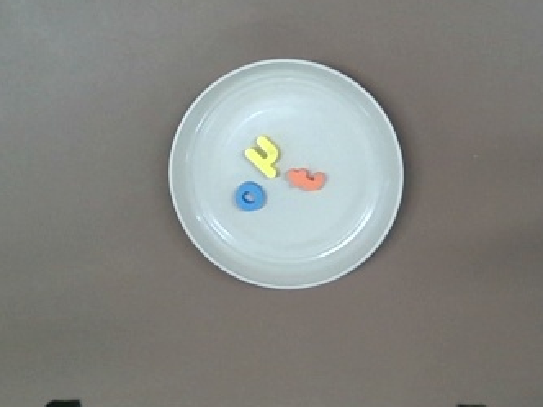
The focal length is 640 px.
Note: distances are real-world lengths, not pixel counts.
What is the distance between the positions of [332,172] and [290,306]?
0.438ft

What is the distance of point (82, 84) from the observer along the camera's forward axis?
1.850 feet

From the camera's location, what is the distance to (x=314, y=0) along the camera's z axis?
1.720ft

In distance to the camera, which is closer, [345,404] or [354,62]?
[354,62]

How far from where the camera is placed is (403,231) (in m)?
0.561

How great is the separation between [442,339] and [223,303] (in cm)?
20.6

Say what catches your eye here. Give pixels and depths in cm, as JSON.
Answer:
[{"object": "beige plate", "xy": [282, 105], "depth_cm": 54.1}]

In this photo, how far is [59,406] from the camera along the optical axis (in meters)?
0.150

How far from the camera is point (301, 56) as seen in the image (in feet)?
1.759

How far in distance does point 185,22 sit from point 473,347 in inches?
15.35

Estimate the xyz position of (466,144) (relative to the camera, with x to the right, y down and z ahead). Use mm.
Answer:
(170, -51, 536)

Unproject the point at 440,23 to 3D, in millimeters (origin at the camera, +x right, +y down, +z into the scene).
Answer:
(142, -150, 516)

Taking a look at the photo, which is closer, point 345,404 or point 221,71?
point 221,71

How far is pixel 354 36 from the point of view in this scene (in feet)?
1.729

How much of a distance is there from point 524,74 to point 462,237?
0.151 metres

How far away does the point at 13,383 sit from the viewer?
0.643m

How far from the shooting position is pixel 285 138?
0.548 meters

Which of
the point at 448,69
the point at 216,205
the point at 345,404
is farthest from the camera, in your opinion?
the point at 345,404
